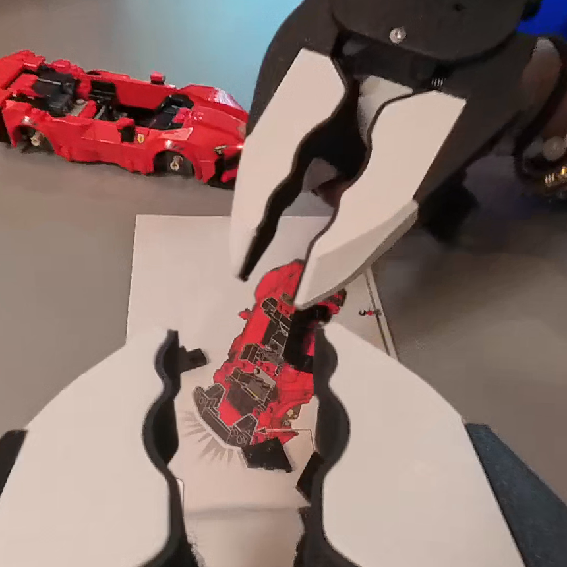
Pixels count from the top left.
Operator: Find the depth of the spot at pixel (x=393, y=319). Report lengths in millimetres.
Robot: Its depth is about 270 millimetres.
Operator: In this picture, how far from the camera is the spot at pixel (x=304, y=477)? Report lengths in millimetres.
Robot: Depth: 197 millimetres.
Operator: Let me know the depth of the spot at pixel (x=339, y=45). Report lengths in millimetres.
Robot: Depth: 230 millimetres.
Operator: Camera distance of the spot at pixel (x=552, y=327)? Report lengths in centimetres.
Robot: 27.5 centimetres from the camera.
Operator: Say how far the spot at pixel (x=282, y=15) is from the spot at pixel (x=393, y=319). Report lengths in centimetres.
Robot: Around 35.9 centimetres.
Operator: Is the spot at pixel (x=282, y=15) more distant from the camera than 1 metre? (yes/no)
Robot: no
